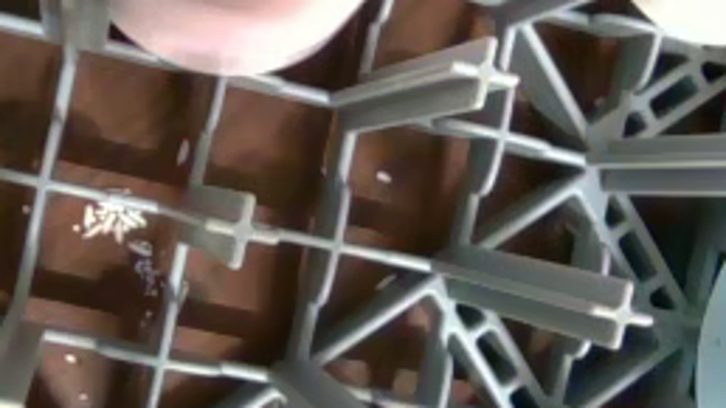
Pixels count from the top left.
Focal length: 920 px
How far are pixel x=381, y=215 and pixel x=386, y=97 from each other (cm)? Answer: 5.4
What distance is pixel x=524, y=251 from the camera at (cm)? Answer: 27.2
What's the camera depth reading for pixel x=381, y=215 (cm)? Answer: 26.5
From this vantage point, how far off is pixel x=285, y=218 (cm)? Answer: 25.4
